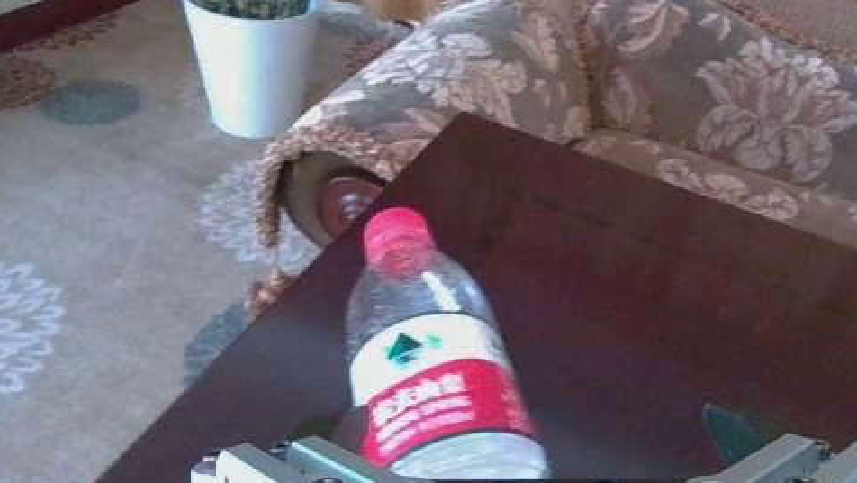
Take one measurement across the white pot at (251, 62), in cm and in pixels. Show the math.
Physical span: about 27.5 cm
Endpoints: (197, 57), (310, 68)
Span in pixels = sqrt((310 - 197)^2 + (68 - 57)^2) = 114 px
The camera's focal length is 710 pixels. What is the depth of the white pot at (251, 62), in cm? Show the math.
Depth = focal length * physical span / span in pixels = 710 * 27.5 / 114 = 171.3 cm
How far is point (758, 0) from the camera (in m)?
1.40
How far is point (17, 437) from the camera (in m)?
1.15
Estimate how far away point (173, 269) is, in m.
1.49
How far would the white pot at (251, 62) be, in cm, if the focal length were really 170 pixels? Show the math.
Depth = focal length * physical span / span in pixels = 170 * 27.5 / 114 = 41.0 cm
